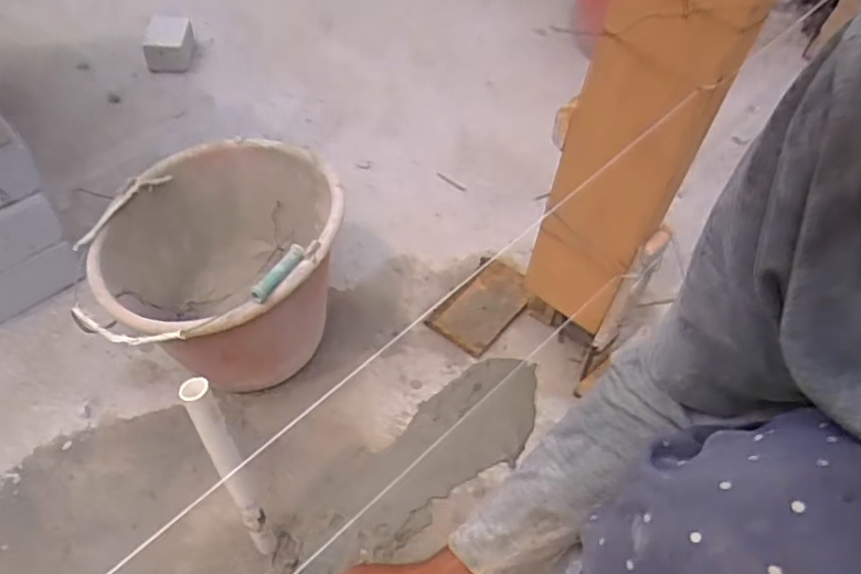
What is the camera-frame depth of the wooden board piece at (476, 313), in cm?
87.2
